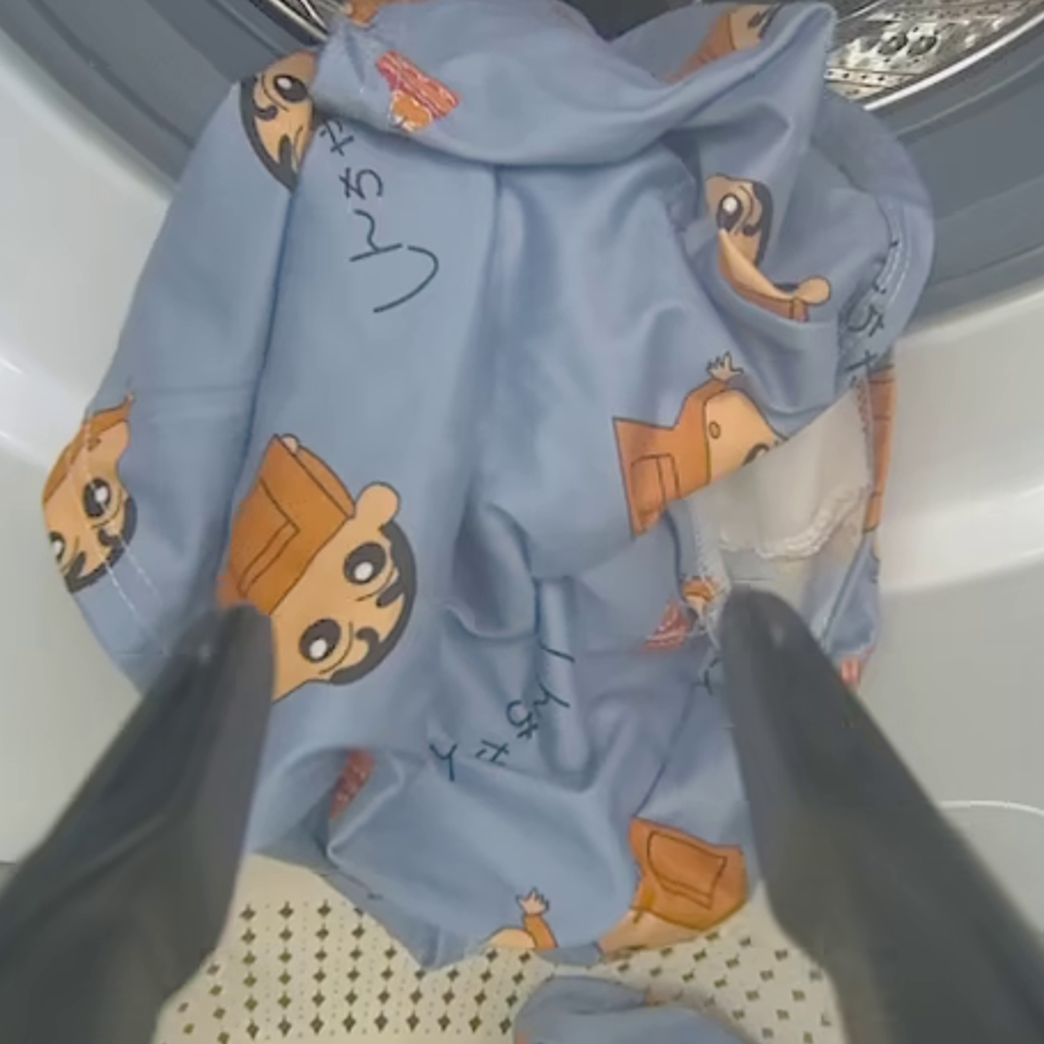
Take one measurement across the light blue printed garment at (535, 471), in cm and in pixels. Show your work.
Physical span ≈ 18.0 cm
Opposite edges: (93, 409), (872, 519)
Span in pixels = √((872 − 93)² + (519 − 409)²) = 787 px
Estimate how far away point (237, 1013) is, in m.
0.390
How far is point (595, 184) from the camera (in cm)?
23.6
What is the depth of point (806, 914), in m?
0.082
